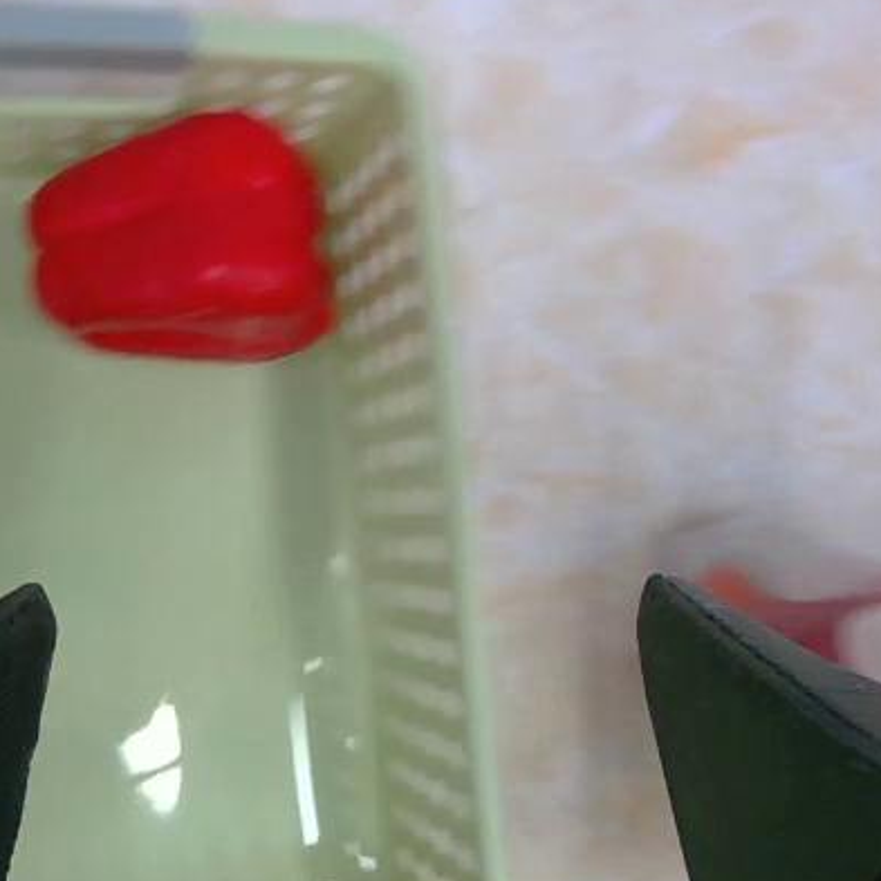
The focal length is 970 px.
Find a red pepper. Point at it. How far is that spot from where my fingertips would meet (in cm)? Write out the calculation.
Where the fingertips would meet: pixel (352, 604), depth ≈ 14.9 cm
Red pepper: pixel (173, 220), depth ≈ 26.9 cm
Forward = object depth − fingertip depth = 26.9 − 14.9 = 12.0 cm
Right of the fingertips ≈ -5.0 cm
Down from the fingertips ≈ -9.1 cm
Total distance = √(forward² + right² + down²) = √(12.0² + (-5.0)² + (-9.1)²) = 15.9 cm
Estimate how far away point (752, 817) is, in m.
0.106
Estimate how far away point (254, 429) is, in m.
0.337
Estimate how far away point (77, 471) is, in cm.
31.9
